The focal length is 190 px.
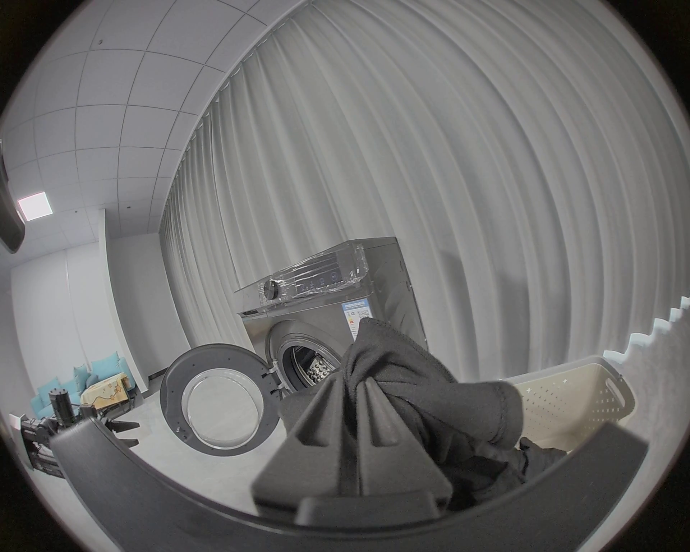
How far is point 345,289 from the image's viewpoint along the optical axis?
0.426 metres

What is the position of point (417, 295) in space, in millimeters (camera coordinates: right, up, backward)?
(301, -84, -750)

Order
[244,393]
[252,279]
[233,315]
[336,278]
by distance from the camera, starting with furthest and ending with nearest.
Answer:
[233,315] > [252,279] > [244,393] > [336,278]

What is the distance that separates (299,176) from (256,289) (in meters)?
0.699

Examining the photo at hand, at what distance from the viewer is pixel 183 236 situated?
1.979 m

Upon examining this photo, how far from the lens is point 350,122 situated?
706 millimetres

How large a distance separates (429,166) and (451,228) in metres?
0.248

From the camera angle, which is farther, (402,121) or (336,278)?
(402,121)

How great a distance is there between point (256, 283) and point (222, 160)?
1.430m

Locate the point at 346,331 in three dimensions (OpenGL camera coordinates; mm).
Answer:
(3, -140, -452)

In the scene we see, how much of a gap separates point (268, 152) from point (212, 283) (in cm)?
140.3

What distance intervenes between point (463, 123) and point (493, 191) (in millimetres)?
287

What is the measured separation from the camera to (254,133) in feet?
3.330

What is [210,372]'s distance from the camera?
518mm

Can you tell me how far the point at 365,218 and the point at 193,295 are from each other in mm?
2603

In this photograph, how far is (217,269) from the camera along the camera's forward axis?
5.092 ft

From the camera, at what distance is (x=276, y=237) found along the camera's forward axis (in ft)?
3.712

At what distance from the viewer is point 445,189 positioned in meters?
0.611

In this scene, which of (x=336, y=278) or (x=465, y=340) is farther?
(x=465, y=340)

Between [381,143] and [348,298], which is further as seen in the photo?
[381,143]

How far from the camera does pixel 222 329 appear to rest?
1.799 meters

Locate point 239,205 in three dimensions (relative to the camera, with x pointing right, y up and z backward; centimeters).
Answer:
(-76.9, 51.2, -119.5)

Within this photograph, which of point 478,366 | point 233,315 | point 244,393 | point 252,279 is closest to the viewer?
point 244,393
